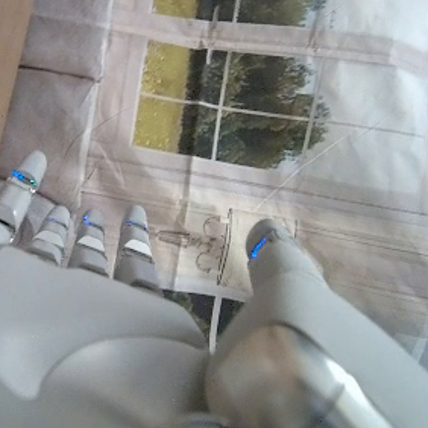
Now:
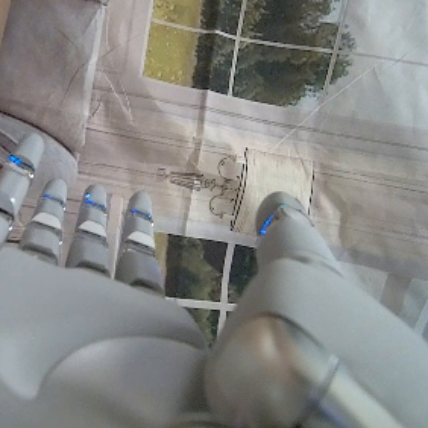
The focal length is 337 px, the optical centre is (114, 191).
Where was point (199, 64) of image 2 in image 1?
[184, 132]
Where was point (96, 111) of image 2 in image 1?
[90, 176]
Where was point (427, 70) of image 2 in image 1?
[399, 137]
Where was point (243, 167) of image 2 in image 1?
[227, 227]
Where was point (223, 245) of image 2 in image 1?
[211, 298]
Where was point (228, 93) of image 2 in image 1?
[212, 158]
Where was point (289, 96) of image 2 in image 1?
[269, 159]
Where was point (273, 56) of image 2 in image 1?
[254, 124]
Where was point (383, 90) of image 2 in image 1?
[358, 155]
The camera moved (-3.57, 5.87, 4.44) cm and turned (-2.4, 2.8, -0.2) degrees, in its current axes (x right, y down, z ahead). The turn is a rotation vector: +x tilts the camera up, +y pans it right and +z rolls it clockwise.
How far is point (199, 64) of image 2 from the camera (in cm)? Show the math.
Match in image 1: (184, 132)
Lens distortion: small, but non-square pixels can throw off triangulation
Depth by eye ≈ 46.4 cm
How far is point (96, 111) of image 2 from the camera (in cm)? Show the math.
Match in image 1: (90, 176)
Lens distortion: small, but non-square pixels can throw off triangulation
Depth by eye ≈ 45.6 cm
